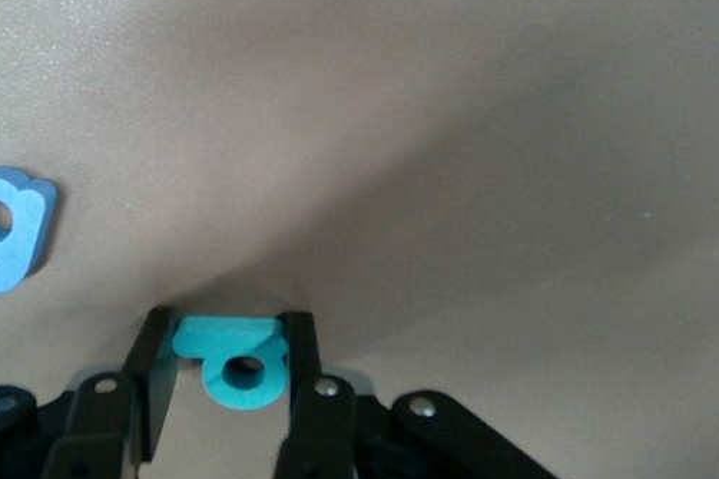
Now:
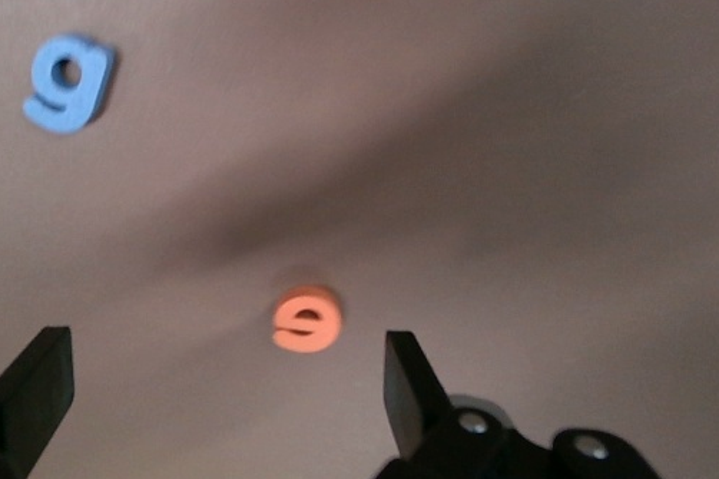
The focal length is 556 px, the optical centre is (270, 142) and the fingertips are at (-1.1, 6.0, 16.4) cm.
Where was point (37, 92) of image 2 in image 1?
out of view
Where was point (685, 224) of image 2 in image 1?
out of view
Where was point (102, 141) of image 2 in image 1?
[43, 297]
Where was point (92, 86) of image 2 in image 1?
[28, 232]
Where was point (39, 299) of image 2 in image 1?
out of view
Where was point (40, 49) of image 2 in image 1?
out of view
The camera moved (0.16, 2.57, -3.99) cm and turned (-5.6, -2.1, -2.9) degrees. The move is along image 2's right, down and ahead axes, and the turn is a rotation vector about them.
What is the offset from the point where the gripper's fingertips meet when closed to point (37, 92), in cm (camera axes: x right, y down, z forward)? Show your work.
Same point in image 1: out of view, so can't triangulate
Depth: about 18.5 cm
Right of the camera = (x - centre x) * depth / focal length = (37 - 270) * 18.5 / 556 = -7.8 cm
Down from the camera = (y - centre y) * depth / focal length = (92 - 142) * 18.5 / 556 = -1.7 cm
From the fingertips = (right, down, depth) - fingertips = (-7.8, -1.7, 18.5) - (-1.1, 6.0, 16.4) = (-6.7, -7.7, 2.1) cm
Between the fingers? no
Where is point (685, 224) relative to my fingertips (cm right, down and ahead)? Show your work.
Same point in image 1: out of view, so can't triangulate
Depth: about 20.5 cm
Right of the camera: about 15.5 cm
Down from the camera: about 3.0 cm
From the fingertips = (right, down, depth) - fingertips = (15.5, 3.0, 20.5) - (-1.1, 6.0, 16.4) = (16.6, -3.0, 4.1) cm
Between the fingers? no
